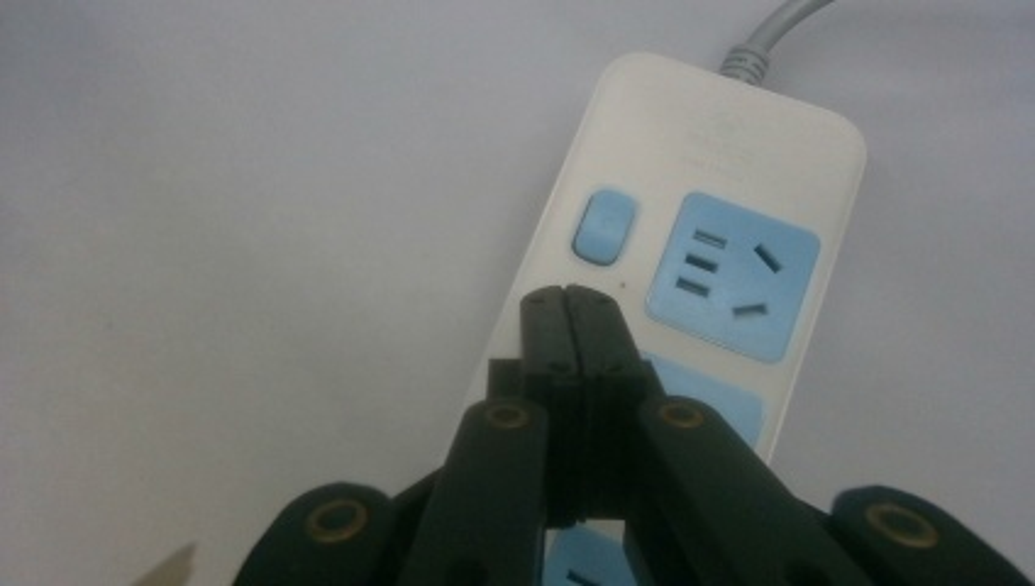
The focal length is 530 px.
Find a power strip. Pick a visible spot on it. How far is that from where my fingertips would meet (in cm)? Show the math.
Where the fingertips would meet: pixel (558, 323), depth: about 11.2 cm
Power strip: pixel (682, 147), depth: about 13.6 cm
Ahead = object depth - fingertip depth = 13.6 - 11.2 = 2.4 cm
Right of the fingertips: about 3.4 cm
Down from the fingertips: about -4.4 cm
Distance = sqrt(ahead^2 + right^2 + down^2) = sqrt(2.4^2 + 3.4^2 + (-4.4)^2) = 6.1 cm
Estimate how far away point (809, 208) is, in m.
0.13
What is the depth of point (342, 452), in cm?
15.6
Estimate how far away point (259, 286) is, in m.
0.17
